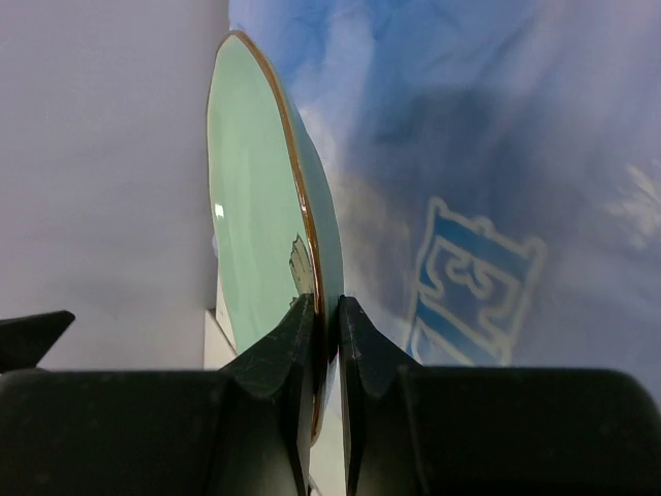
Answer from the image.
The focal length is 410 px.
Find the distance between the point at x=242, y=142 and the camera.
0.222 meters
I need to know: is the point at x=34, y=51 over 0.36 meters from the camera? Yes or no?
yes
between the point at x=647, y=360 and the point at x=392, y=256 which is further from camera
the point at x=392, y=256
What's the camera's distance to the point at x=476, y=326?
0.234 meters
Where along the depth axis is the point at x=593, y=279, counting from the camera?
0.180 meters
Calculate the distance from the point at x=647, y=360 to the point at x=476, y=326.
0.083 meters
